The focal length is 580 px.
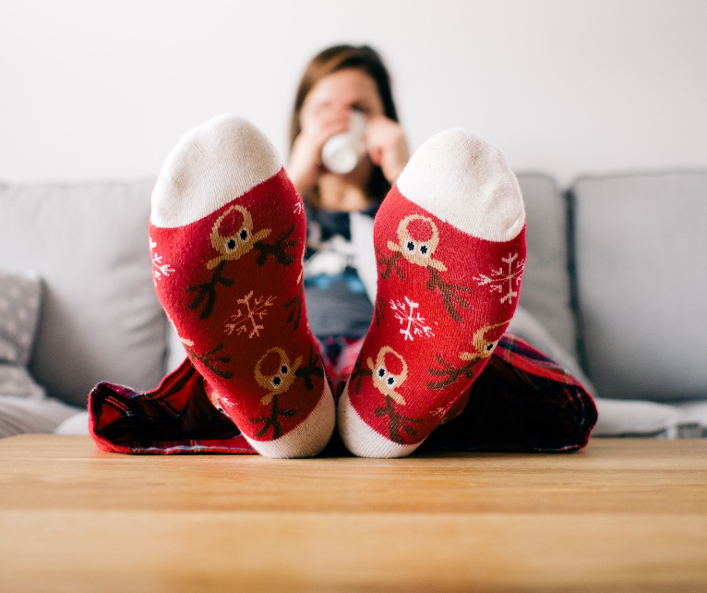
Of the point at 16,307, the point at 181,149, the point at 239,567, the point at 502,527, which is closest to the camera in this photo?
the point at 239,567

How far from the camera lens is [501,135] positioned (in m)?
1.28

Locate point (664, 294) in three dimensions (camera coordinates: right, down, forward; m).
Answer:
(0.54, 0.00, 1.01)

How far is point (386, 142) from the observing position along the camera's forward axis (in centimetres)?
83

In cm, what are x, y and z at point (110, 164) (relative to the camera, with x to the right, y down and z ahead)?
(-54, -29, 127)

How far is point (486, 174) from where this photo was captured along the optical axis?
41 cm

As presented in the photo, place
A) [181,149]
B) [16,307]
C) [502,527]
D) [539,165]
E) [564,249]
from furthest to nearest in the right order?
[539,165] → [564,249] → [16,307] → [181,149] → [502,527]

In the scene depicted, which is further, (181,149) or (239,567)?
(181,149)

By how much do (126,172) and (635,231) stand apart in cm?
104

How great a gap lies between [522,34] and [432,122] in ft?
0.94

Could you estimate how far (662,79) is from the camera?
4.25ft

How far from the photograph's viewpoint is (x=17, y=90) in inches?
49.9

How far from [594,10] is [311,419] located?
124cm

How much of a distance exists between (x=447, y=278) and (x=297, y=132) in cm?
78

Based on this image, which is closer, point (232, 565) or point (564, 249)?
point (232, 565)

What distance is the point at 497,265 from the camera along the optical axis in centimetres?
40

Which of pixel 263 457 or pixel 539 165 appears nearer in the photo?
pixel 263 457

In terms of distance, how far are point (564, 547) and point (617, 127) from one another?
1279 millimetres

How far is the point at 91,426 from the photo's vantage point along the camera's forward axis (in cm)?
48

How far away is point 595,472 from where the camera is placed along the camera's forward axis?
392mm

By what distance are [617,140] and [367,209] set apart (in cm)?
73

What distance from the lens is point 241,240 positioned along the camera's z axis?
0.40 m

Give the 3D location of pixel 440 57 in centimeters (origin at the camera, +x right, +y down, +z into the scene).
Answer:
(19, -53, 127)
